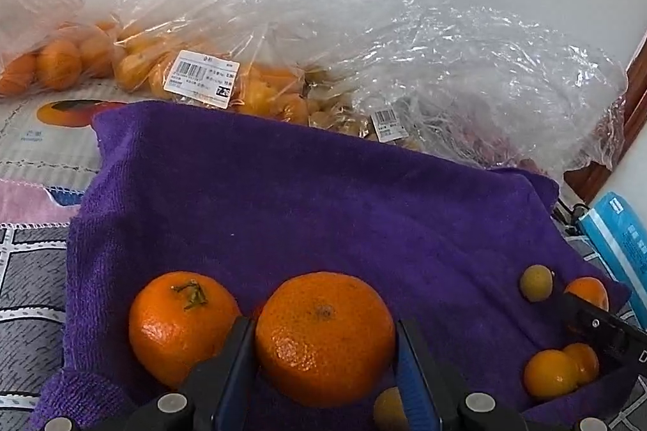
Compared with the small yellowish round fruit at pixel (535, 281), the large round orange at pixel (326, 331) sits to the left in the photo.
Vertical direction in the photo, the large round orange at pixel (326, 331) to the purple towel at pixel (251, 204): up.
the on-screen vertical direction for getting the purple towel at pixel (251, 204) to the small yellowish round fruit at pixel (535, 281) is down
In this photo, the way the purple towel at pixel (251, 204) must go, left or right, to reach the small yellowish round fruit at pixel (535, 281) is right.
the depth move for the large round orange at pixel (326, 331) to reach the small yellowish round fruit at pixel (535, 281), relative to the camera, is farther
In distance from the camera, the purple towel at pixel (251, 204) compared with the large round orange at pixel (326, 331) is farther.
